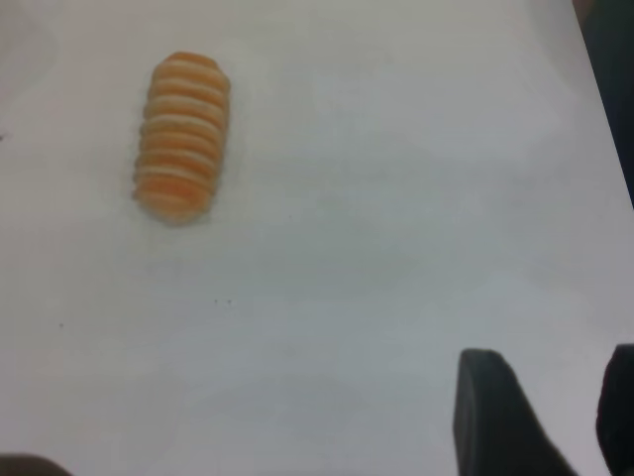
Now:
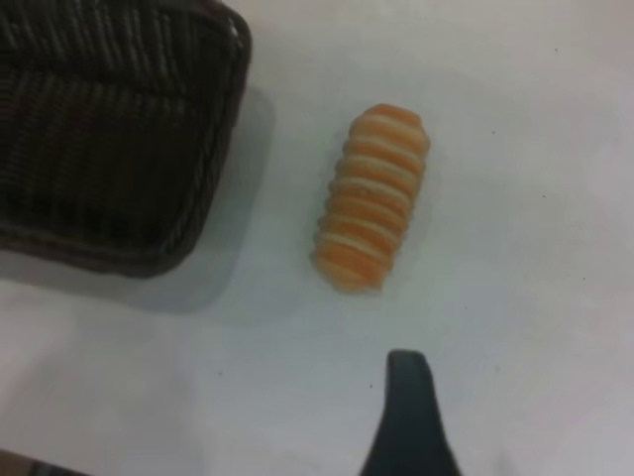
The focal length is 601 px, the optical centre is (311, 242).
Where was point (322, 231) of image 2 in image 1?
[139, 168]
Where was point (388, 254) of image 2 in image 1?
[208, 178]
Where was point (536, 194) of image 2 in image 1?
[331, 116]
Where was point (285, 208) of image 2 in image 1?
[103, 163]
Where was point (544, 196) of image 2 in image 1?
[338, 117]
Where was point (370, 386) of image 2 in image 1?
[214, 303]
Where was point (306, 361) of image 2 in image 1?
[148, 295]
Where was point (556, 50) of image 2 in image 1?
out of view
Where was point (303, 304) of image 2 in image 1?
[136, 245]
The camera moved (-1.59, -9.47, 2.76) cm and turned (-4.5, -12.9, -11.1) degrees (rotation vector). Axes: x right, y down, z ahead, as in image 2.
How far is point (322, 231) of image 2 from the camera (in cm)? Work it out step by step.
Same point in image 1: (139, 168)
Lens distortion: small
Without the rotation = (139, 168) rotated by (4.5, 12.9, 11.1) degrees = (298, 105)
Shift in y = 105 − 231 = -126 px
Pixels from centre = 105 − 242 = -137 px
Depth = (focal length × move down − pixels from centre × move ahead) / shift = (601 × (-9.47) − (-137) × 2.76) / (-126) = (-5691.47 − (-378.12)) / (-126) = -5313.35 / (-126) = 42.2 cm
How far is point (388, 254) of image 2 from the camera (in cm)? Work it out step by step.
Same point in image 1: (208, 178)
Lens distortion: small
Without the rotation = (208, 178) rotated by (4.5, 12.9, 11.1) degrees = (362, 125)
Shift in y = 125 − 254 = -129 px
Pixels from centre = 125 − 242 = -117 px
Depth = (focal length × move down − pixels from centre × move ahead) / shift = (601 × (-9.47) − (-117) × 2.76) / (-129) = (-5691.47 − (-322.92)) / (-129) = -5368.55 / (-129) = 41.6 cm
